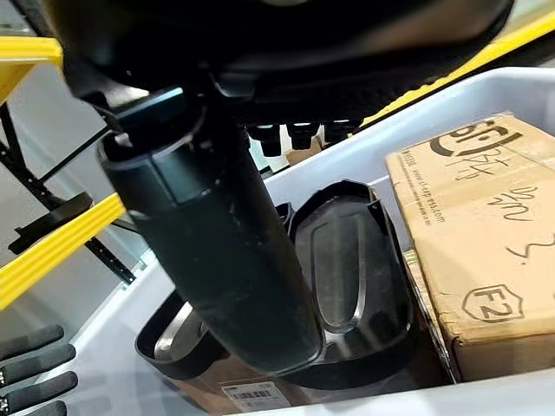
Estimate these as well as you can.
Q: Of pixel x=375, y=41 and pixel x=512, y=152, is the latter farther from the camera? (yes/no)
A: Yes.
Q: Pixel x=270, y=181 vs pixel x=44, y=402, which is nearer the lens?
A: Pixel x=44, y=402.
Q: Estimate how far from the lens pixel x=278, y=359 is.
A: Approx. 8.3 cm.
